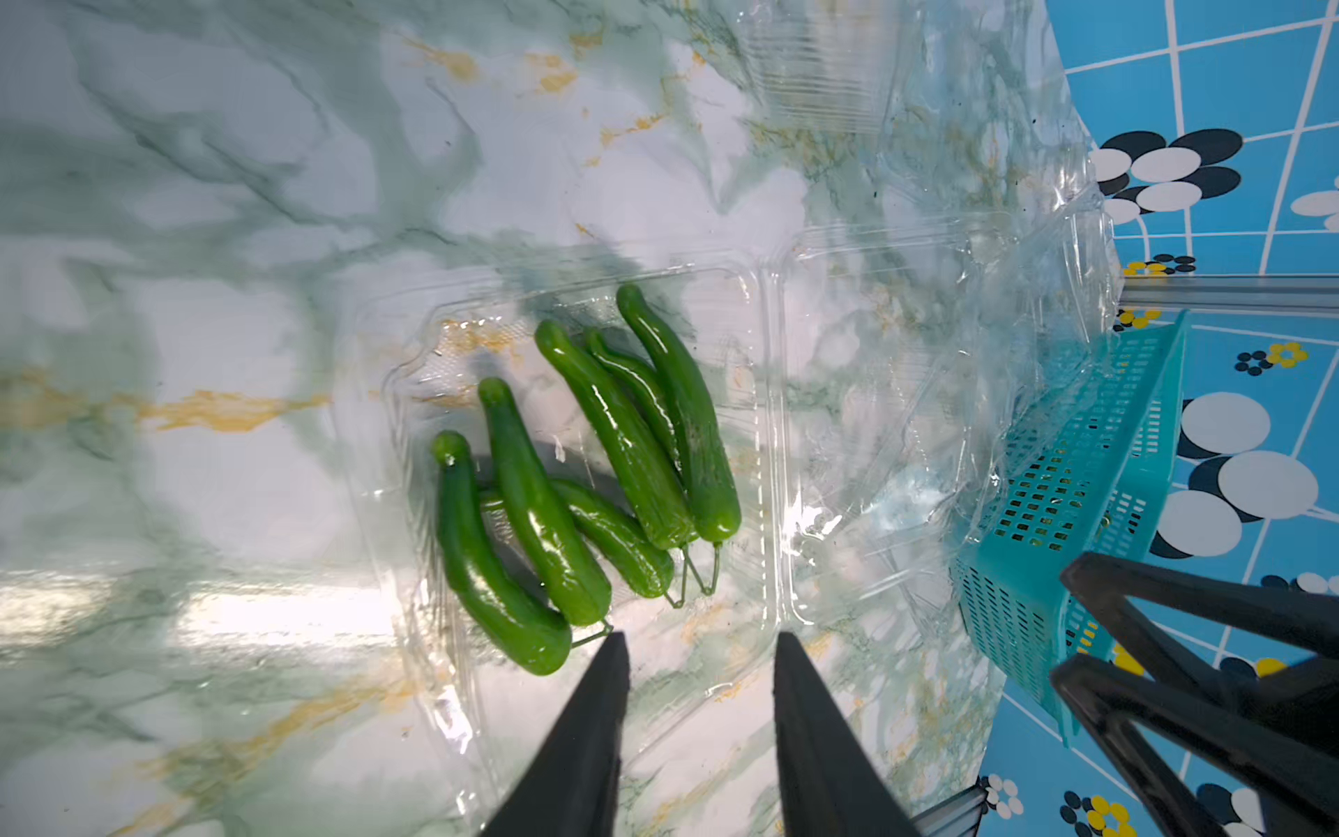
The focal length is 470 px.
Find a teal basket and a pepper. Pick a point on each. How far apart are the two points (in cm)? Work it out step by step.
Teal basket: at (1081, 501), depth: about 37.4 cm
Pepper: at (541, 521), depth: about 16.9 cm
Offset in the image plane: about 36.7 cm
Depth offset = 37.4 - 16.9 = 20.5 cm
Distance = sqrt(offset in the image plane^2 + depth offset^2) = sqrt(36.7^2 + 20.5^2) = 42.0 cm
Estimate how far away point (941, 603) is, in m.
0.46
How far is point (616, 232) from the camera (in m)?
0.20
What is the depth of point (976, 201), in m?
0.37
